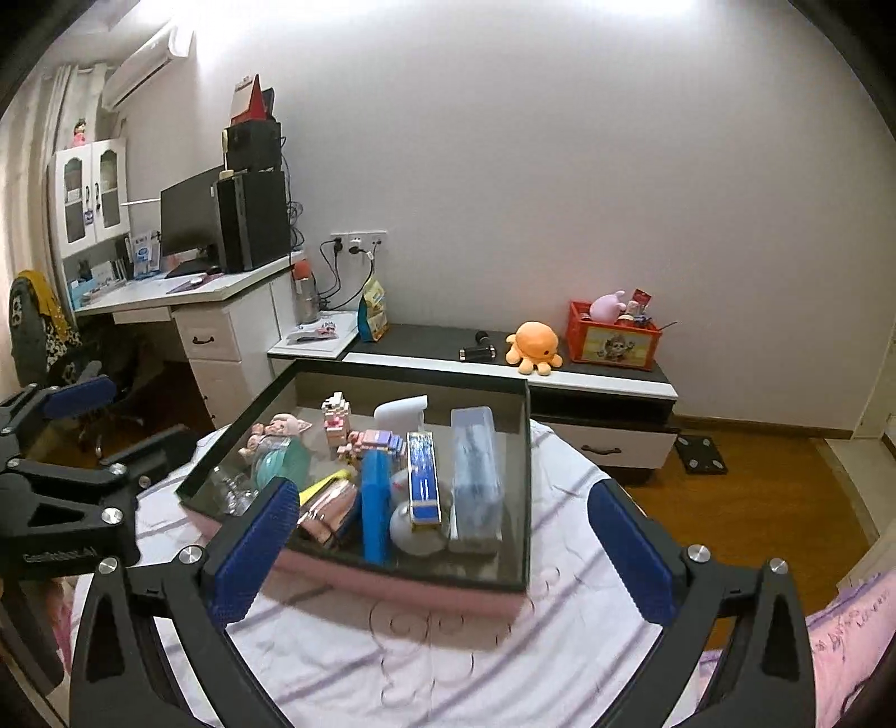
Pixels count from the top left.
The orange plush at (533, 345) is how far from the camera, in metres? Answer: ~1.067 m
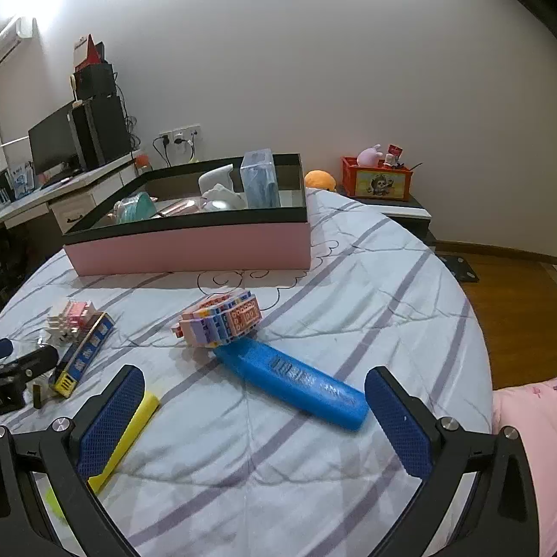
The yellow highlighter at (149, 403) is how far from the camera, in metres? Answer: ~0.140 m
